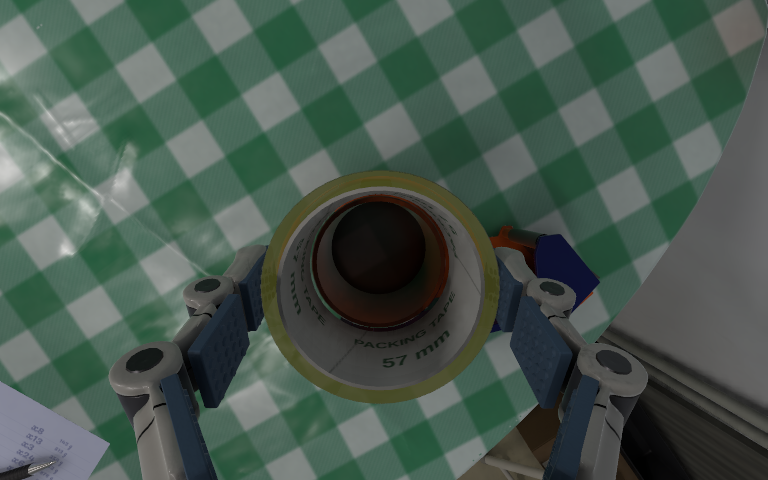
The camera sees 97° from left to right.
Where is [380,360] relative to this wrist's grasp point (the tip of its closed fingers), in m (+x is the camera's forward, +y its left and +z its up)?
(0.015, 0.000, -0.039)

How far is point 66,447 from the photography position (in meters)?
0.256

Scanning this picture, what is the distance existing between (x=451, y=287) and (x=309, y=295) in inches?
2.85

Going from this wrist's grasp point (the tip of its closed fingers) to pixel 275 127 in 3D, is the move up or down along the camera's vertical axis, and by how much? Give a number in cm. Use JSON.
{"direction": "up", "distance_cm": 9.3}

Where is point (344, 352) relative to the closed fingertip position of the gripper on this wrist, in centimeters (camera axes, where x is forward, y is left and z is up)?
(1.5, 1.7, -3.5)

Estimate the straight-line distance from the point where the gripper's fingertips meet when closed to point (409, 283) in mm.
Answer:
108

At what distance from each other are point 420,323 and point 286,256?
8.8 cm

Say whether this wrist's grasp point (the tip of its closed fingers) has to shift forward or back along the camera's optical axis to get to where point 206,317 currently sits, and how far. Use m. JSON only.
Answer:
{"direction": "back", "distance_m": 0.041}

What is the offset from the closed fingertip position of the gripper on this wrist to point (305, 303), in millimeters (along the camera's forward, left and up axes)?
(21, 36, -14)

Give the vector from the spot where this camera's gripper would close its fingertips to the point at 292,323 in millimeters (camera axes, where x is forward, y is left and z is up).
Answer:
(-5, 35, -17)

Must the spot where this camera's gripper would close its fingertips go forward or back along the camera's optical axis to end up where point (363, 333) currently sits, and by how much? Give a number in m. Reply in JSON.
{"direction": "forward", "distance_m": 0.044}

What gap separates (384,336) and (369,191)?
3.51 inches

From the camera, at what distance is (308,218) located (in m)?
0.125

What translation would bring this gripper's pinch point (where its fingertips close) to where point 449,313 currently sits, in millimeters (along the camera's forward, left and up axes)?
(22, -33, -19)

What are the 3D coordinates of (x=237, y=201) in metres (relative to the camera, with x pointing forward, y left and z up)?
(0.239, 0.103, 0.027)

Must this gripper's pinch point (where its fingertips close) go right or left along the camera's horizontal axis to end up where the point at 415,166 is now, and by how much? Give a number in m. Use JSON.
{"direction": "right", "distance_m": 0.024}

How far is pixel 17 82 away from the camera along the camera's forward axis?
0.745 feet

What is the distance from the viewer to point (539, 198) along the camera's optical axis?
0.243 meters

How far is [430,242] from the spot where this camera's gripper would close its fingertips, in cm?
8.3

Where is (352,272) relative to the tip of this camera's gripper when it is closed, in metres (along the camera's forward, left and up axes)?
(0.107, 0.022, -0.008)
